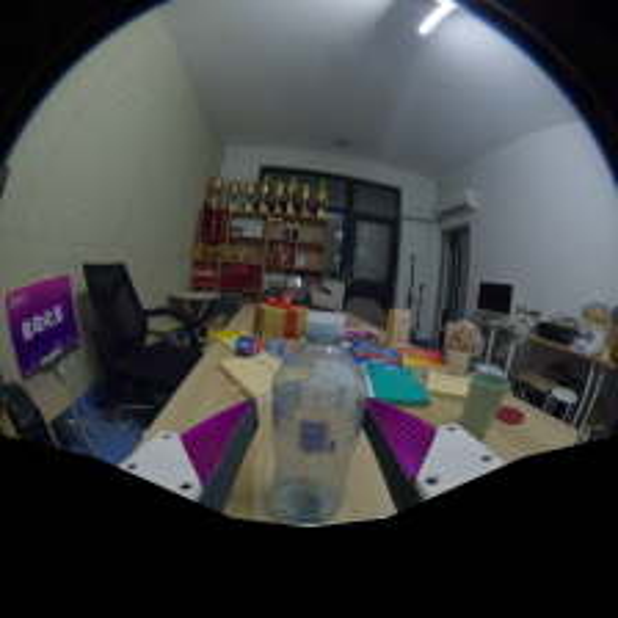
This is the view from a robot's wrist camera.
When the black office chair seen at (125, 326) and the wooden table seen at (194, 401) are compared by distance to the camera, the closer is the wooden table.
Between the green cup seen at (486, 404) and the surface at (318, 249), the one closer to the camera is the green cup seen at (486, 404).
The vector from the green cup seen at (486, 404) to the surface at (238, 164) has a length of 4092 millimeters.
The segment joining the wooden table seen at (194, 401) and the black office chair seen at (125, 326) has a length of 1134 millimeters.
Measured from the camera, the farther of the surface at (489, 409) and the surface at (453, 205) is the surface at (453, 205).
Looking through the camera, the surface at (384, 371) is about 625 millimeters away.
